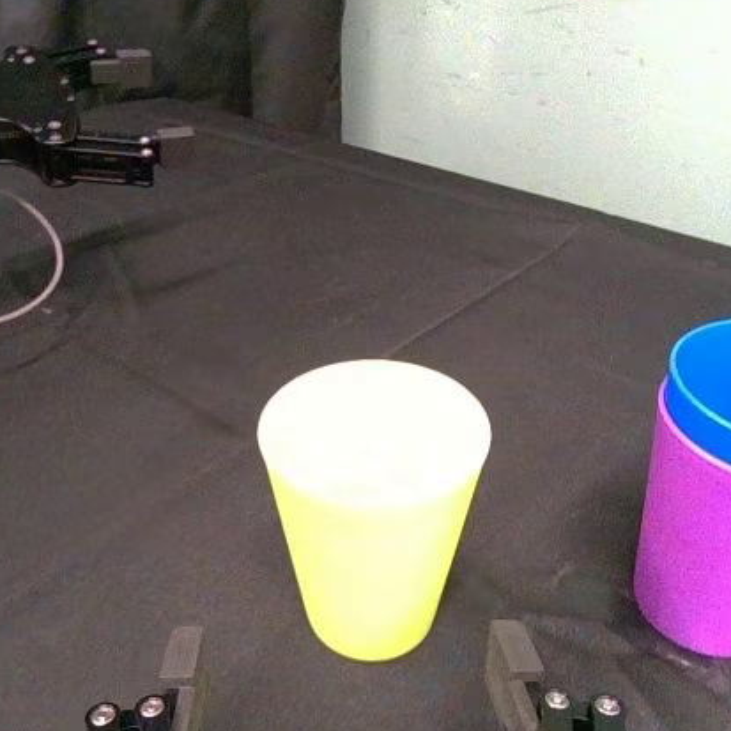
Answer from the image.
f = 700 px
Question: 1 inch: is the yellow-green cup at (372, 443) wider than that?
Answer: Yes

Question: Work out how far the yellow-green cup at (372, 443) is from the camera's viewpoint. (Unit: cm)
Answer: Somewhere near 21.6 centimetres.

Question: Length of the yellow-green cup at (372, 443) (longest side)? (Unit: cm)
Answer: Roughly 9.2 centimetres.

